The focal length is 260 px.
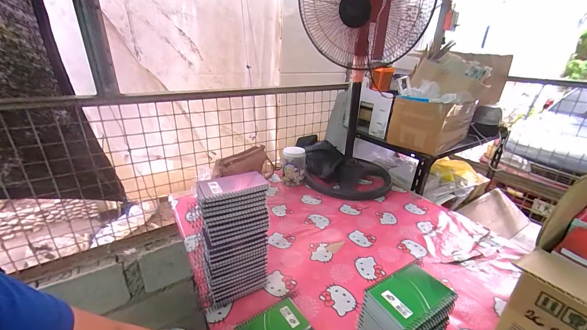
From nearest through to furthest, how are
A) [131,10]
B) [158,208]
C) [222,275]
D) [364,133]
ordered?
[222,275]
[158,208]
[364,133]
[131,10]

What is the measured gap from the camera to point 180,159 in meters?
1.02

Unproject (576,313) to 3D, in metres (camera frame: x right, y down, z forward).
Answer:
(0.381, 0.201, 0.348)

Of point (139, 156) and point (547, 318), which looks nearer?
point (547, 318)

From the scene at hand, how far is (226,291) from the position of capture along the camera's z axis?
58.8 cm

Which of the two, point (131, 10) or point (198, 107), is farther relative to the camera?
point (131, 10)

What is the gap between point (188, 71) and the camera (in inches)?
70.92

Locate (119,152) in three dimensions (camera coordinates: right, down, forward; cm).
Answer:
(-60.8, -4.4, 90.0)

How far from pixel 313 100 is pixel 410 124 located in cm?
47.6

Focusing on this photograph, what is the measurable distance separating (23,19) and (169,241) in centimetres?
86.2

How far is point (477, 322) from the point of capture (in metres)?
0.57

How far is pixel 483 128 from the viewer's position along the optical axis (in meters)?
1.34

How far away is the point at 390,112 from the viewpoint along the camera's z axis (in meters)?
1.17

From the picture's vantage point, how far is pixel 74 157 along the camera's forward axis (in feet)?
2.73

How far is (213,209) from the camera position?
1.657 feet

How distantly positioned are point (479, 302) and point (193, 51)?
79.29 inches

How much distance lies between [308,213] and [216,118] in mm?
532

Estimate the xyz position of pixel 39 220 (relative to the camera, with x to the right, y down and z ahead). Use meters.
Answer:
(-0.819, 0.180, 0.833)

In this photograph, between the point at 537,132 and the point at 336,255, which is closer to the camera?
the point at 336,255

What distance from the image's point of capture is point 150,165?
97.5 centimetres

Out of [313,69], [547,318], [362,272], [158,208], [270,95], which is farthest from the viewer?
[313,69]

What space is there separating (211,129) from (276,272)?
0.64m

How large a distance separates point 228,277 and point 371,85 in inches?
43.11
